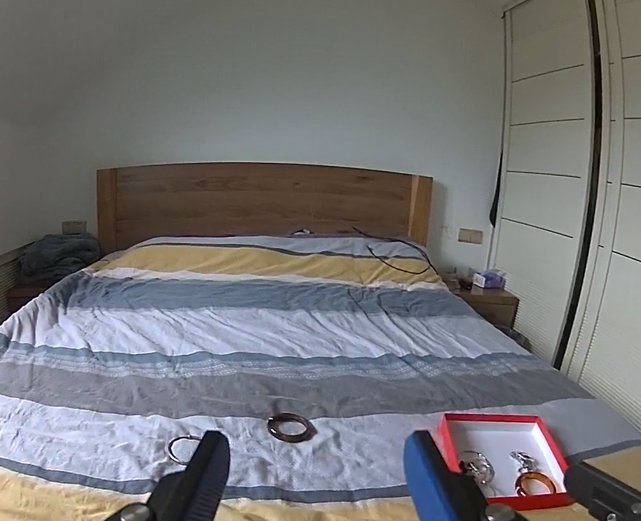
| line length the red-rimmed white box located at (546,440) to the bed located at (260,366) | 0.62 m |
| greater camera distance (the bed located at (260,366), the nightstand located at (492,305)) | the nightstand |
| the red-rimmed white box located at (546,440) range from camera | 0.56 m |
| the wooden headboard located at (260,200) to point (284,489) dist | 1.71 m |
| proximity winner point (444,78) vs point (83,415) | point (83,415) |
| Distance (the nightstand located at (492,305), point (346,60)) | 1.58 m |
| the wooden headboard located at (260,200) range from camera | 2.04 m |
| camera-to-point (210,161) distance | 2.01 m |
